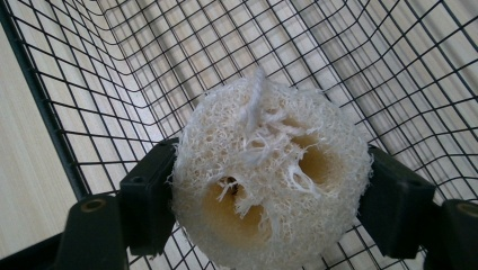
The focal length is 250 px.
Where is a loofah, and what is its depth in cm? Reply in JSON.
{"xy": [273, 163], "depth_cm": 6.2}
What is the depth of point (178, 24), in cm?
16.9
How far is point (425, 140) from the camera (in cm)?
14.1
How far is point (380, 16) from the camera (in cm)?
15.0
